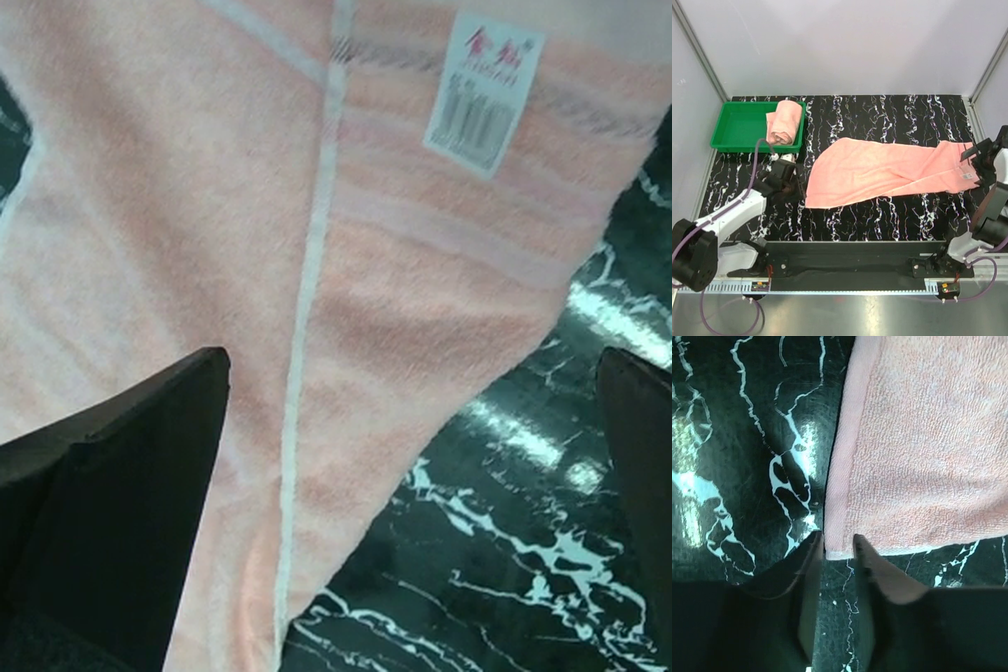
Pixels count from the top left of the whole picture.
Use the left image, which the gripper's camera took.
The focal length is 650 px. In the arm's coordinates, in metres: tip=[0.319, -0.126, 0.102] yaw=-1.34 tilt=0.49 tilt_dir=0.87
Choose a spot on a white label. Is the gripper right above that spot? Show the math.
White label: pixel (485, 102)
Spot straight below the gripper: (486, 229)
Gap right in the image ≈ -0.001 m
Gap up in the image ≈ 0.043 m
Image right, in the arm's axes = (cos(yaw), sin(yaw)) = (cos(-1.34), sin(-1.34)) = (0.229, -0.973)
Image up, in the arm's axes = (-sin(yaw), cos(yaw)) = (0.973, 0.229)
Move = gap right × image right + gap up × image up = -0.001 × (0.229, -0.973) + 0.043 × (0.973, 0.229) = (0.042, 0.011) m
New position = tip + move = (0.319, -0.126) + (0.042, 0.011) = (0.361, -0.115) m
Length of the move = √(0.042² + 0.011²) = 0.043 m
Lined up (within 0.02 m)? 0.043 ≥ 0.02, so no
